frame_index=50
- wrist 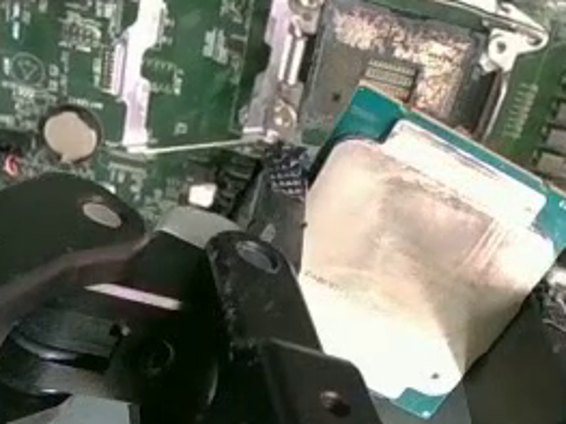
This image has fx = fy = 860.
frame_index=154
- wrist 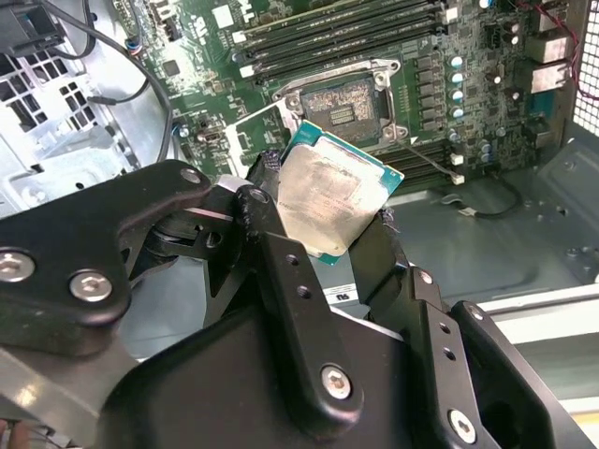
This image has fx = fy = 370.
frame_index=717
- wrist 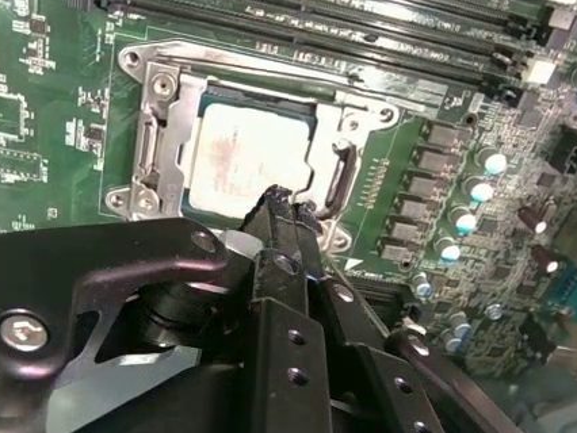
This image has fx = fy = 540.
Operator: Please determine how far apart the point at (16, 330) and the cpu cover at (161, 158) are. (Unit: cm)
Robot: Around 13.9 cm.
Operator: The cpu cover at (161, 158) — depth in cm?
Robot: Around 19.9 cm.
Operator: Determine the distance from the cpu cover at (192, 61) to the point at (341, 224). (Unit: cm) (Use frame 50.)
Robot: Around 20.0 cm.
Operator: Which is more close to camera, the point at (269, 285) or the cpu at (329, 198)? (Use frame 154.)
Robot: The point at (269, 285).
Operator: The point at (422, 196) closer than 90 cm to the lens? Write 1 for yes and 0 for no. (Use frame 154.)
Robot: 1
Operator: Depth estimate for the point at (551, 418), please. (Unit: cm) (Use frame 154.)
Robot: Around 8.1 cm.
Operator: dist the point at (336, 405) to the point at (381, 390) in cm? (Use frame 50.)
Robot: Around 7.2 cm.
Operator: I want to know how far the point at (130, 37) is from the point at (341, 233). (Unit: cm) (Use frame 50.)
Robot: Around 15.4 cm.
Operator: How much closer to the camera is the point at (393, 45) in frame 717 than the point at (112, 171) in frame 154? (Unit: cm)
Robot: 5.9 cm.
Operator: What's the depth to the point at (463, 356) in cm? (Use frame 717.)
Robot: Around 26.8 cm.
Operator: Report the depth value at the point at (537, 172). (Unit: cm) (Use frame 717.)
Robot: Around 22.3 cm.
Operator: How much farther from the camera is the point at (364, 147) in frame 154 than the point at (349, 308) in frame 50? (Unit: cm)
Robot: 17.6 cm.
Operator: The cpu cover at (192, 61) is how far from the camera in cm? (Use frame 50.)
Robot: Around 32.7 cm.
